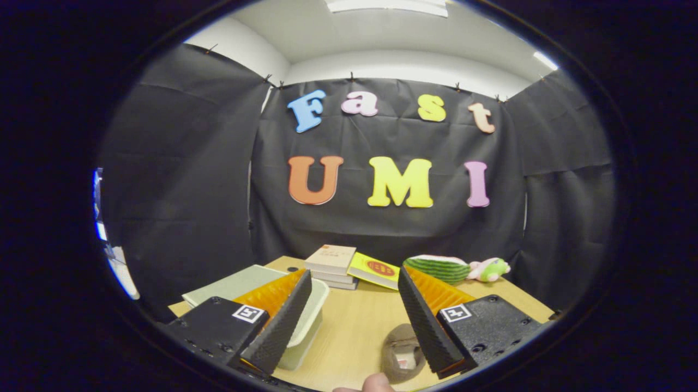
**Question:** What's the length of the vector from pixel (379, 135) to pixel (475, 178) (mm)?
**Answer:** Approx. 599mm

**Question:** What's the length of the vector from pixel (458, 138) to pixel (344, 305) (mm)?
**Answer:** Approx. 1059mm

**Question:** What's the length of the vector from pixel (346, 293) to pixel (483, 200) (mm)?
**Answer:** Approx. 887mm

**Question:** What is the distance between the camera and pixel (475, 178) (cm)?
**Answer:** Approx. 82.9cm

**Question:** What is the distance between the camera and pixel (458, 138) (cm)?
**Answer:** Approx. 83.1cm

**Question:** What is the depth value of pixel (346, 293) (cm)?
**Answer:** Approx. 54.4cm

